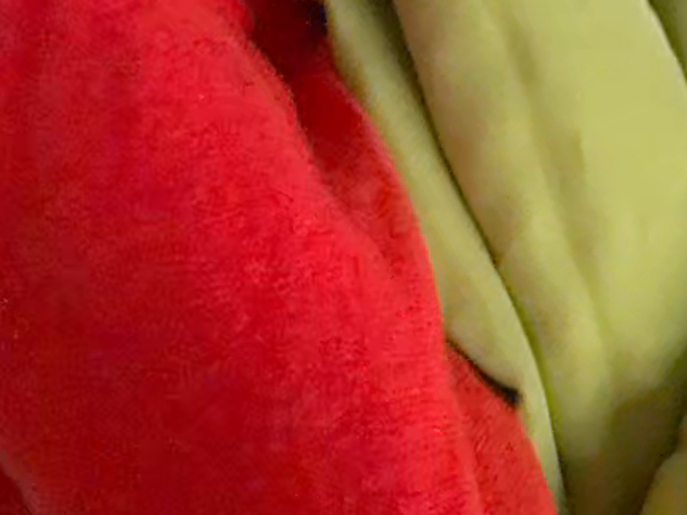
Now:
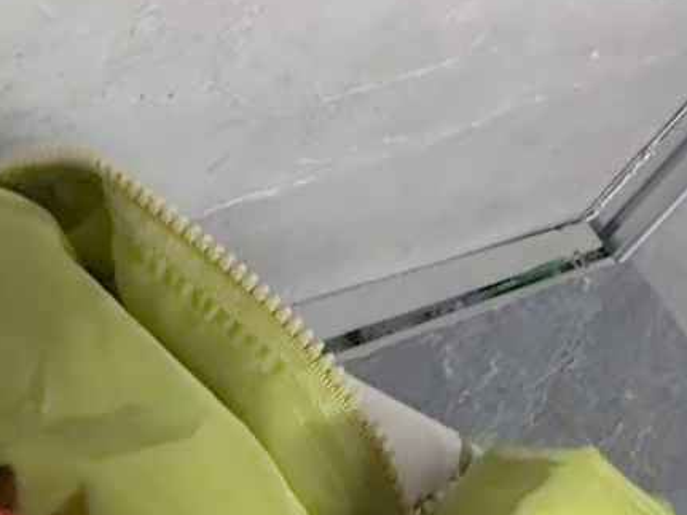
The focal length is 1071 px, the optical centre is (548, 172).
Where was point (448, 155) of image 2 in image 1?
out of view
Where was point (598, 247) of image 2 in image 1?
out of view
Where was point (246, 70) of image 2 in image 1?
out of view
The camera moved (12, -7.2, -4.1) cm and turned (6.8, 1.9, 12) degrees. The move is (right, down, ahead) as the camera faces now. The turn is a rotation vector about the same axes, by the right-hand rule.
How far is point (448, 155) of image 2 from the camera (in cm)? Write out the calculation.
In image 1: out of view, so can't triangulate
Depth ≈ 50.9 cm
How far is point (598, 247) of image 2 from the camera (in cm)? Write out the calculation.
In image 1: out of view, so can't triangulate
Depth ≈ 73.2 cm
